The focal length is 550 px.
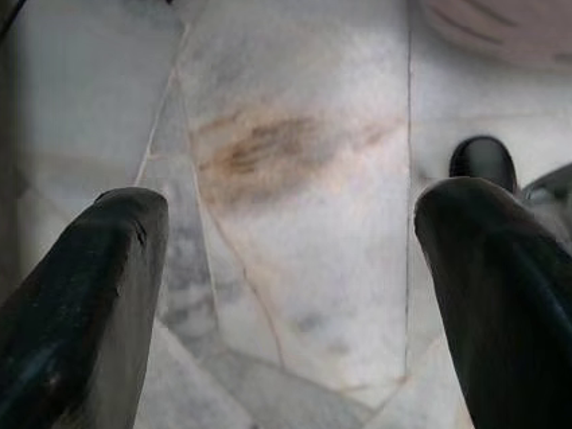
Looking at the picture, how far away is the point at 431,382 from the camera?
2.179 feet

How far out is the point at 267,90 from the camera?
24.60 inches

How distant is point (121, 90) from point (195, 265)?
230 millimetres

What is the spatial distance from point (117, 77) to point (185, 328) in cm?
32.1

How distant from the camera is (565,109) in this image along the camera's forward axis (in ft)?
1.99

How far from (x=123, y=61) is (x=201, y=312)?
12.68 inches

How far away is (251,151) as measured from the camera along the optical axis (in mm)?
643

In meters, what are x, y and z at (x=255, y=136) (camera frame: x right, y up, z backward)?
(-0.036, 0.091, -0.636)

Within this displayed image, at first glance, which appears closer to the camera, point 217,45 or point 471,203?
point 471,203

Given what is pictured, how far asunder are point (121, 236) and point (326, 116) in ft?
1.86

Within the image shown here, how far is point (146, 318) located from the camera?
0.282ft

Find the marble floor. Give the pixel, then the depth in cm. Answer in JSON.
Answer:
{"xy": [283, 258], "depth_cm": 66.9}

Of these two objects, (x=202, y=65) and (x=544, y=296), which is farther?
(x=202, y=65)

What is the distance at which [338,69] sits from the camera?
613 millimetres

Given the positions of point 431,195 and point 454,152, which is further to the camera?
point 454,152

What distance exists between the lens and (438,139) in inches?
24.42

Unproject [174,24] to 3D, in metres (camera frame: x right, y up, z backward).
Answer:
(-0.131, 0.223, -0.626)

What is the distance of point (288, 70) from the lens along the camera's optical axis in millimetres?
620
